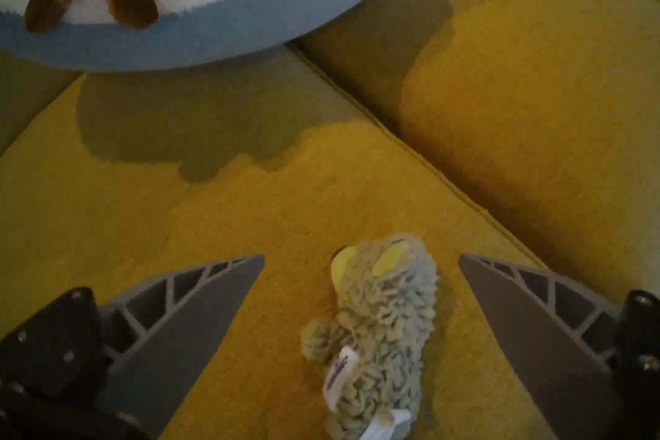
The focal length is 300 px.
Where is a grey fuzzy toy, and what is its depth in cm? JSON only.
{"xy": [377, 353], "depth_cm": 12.7}
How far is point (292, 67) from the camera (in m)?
0.313
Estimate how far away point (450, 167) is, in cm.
28.4
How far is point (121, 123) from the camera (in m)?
0.262
